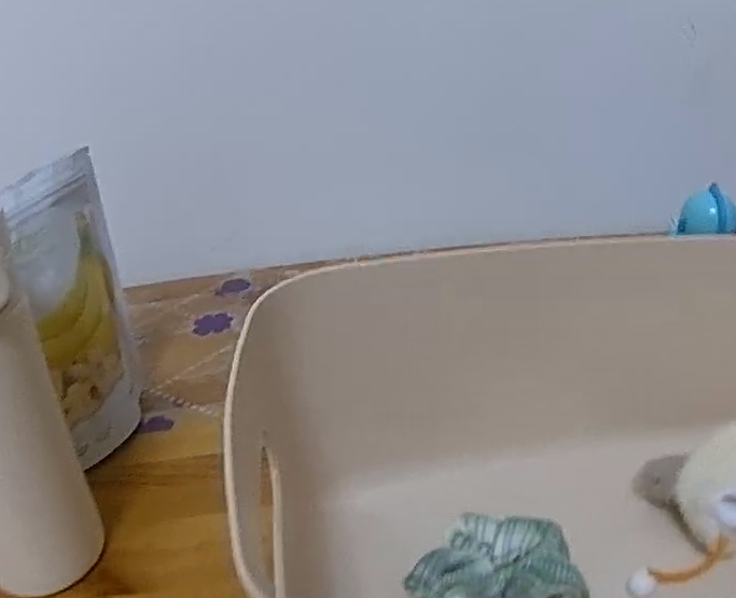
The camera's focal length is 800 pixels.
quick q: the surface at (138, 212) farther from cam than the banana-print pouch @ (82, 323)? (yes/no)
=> yes
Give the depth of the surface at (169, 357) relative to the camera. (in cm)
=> Maybe 51.6cm.
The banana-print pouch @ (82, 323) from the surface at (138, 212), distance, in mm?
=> About 202mm.
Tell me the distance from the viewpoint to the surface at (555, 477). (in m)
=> It's about 0.372m away.
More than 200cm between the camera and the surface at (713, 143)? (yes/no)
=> no
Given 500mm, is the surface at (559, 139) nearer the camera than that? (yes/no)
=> no
